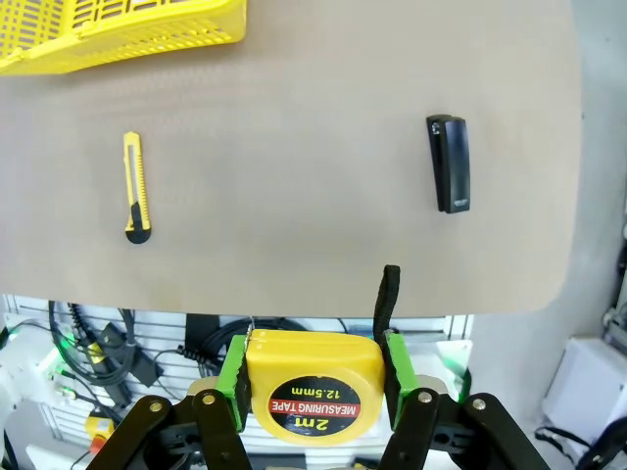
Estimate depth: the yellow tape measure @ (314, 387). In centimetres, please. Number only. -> 12.4
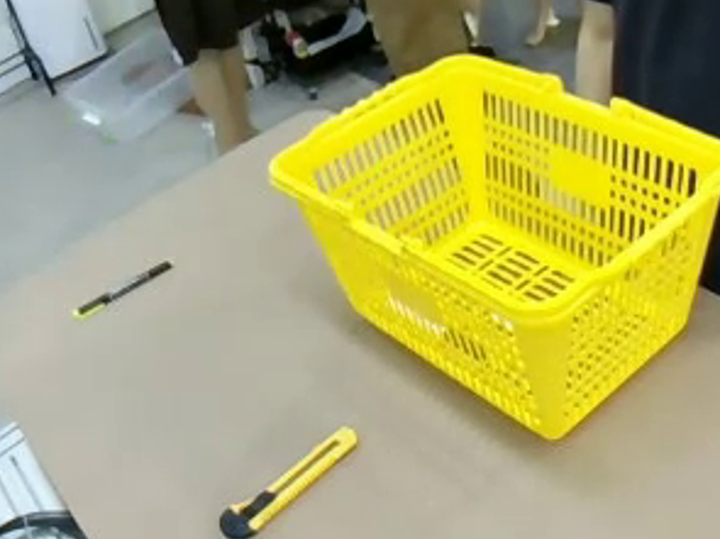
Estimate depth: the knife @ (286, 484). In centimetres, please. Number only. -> 74.4
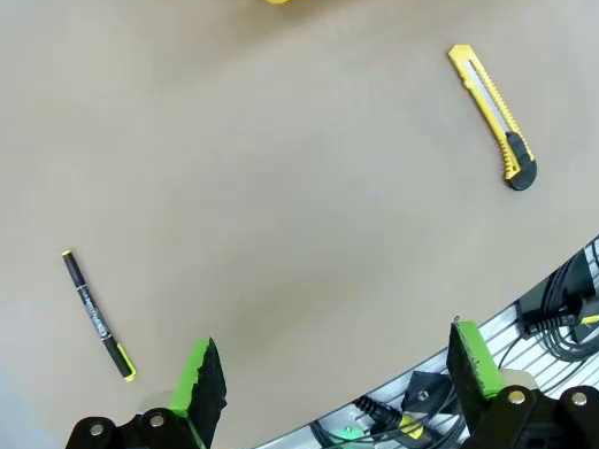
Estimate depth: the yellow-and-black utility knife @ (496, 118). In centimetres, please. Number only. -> 33.6
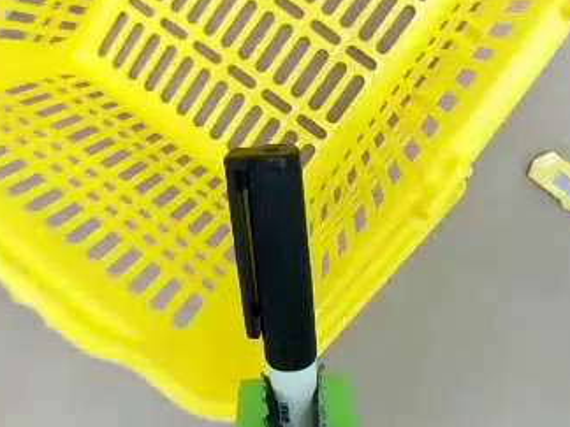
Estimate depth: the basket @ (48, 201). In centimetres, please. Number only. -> 29.5
